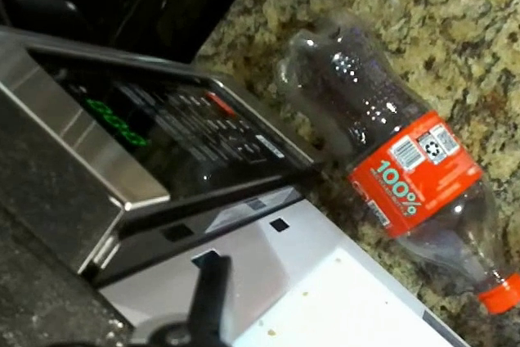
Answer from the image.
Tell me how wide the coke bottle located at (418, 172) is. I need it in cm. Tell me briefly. The physical width of the coke bottle located at (418, 172) comes out to 7.1 centimetres.
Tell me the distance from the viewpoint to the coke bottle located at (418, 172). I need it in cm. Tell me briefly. The distance between the lens and the coke bottle located at (418, 172) is 36.2 centimetres.
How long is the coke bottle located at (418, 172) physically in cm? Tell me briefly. The actual length of the coke bottle located at (418, 172) is close to 22.0 centimetres.
